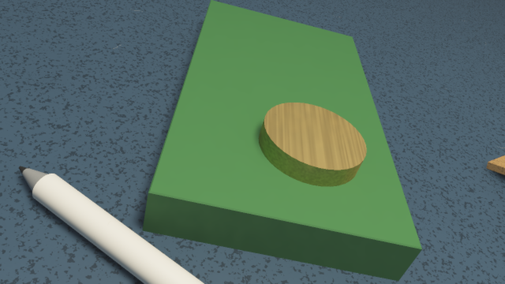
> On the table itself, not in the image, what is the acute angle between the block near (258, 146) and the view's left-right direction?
approx. 88 deg
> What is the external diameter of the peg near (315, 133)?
approx. 48mm
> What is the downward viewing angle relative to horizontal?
approx. 36 deg
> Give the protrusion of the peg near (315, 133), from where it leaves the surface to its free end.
approx. 10mm
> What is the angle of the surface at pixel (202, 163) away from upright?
approx. 90 deg
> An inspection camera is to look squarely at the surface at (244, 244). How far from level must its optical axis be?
approx. 0 deg
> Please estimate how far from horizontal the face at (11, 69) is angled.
approx. 0 deg
